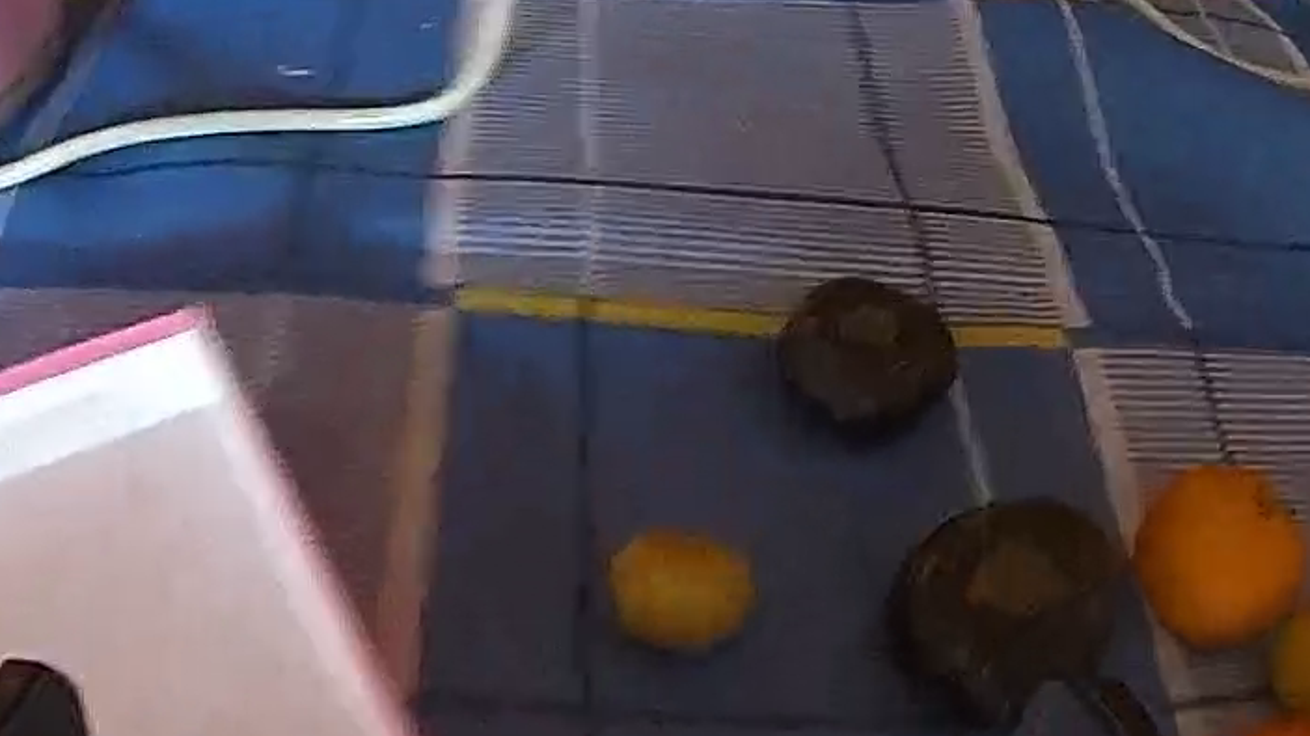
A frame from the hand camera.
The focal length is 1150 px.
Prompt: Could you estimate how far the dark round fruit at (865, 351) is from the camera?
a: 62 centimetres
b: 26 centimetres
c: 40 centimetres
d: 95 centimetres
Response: b

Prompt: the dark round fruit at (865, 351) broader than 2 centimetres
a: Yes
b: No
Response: a

